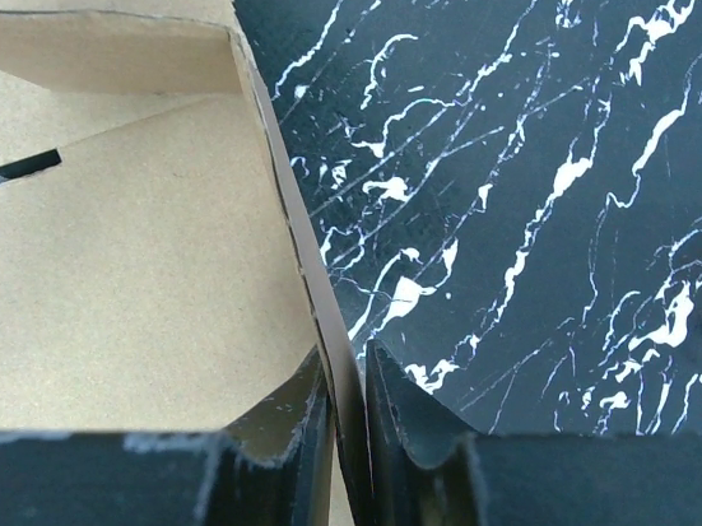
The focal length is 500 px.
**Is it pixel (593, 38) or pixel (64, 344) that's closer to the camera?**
Pixel (64, 344).

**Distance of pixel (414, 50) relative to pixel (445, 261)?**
~9.3 cm.

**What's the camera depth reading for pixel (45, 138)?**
~15.2 cm.

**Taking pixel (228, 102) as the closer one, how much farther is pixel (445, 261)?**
~6.6 cm.

